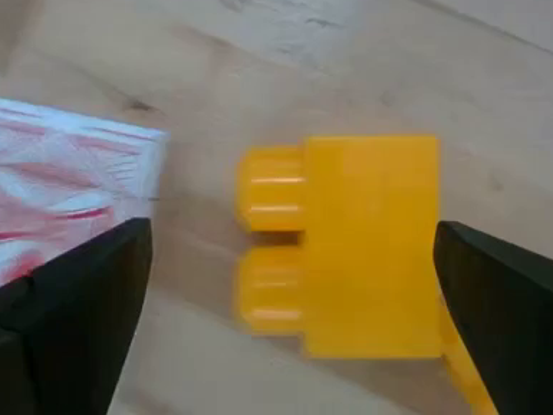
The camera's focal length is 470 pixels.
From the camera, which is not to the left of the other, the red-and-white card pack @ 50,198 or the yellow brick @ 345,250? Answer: the yellow brick
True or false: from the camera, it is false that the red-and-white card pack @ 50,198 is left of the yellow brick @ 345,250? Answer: false
